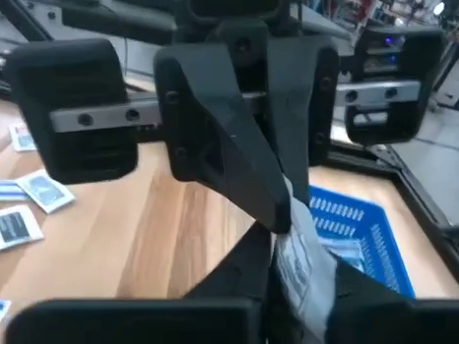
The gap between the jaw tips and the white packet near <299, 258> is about 1.3 in.
